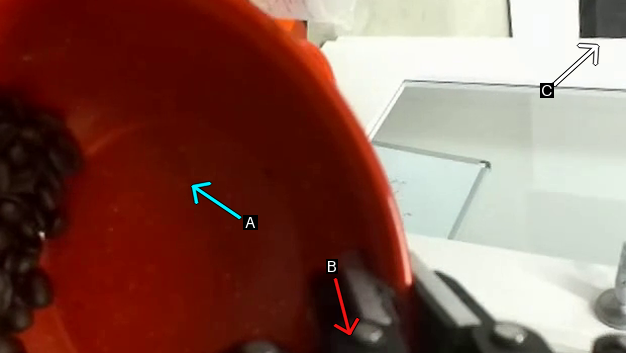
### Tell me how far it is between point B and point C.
Measured point to point, point B and point C are 192.8 centimeters apart.

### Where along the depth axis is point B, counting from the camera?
Along the camera's viewing axis, point B is 12.9 centimeters out.

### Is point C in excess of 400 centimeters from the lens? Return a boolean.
False

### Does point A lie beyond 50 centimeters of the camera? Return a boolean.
False

